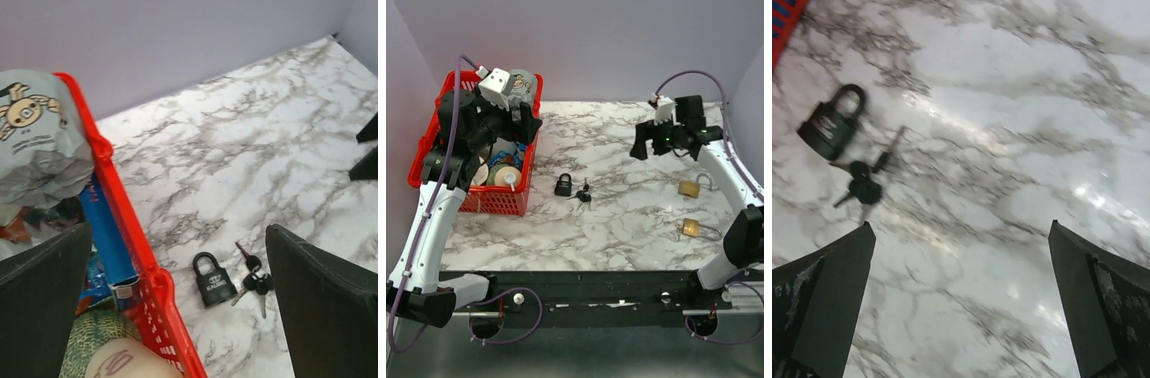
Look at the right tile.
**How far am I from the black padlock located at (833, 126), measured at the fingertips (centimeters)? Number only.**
26.7

